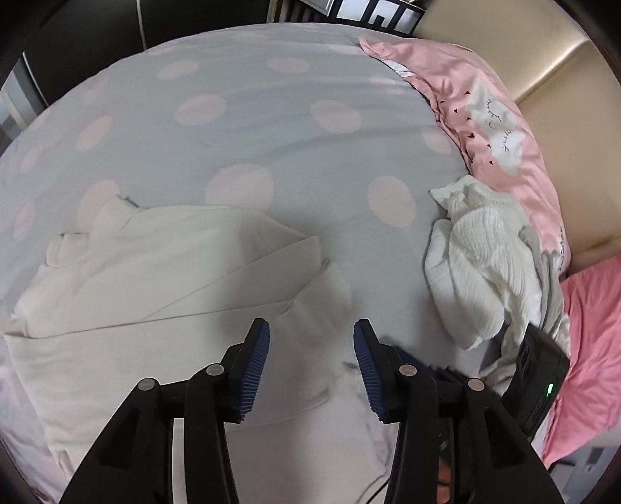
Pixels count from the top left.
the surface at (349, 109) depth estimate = 306 mm.
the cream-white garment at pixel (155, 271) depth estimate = 200 mm.
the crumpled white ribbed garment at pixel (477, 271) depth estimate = 237 mm.
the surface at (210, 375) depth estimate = 71 mm.
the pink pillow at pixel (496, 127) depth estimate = 329 mm.
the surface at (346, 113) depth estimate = 302 mm.
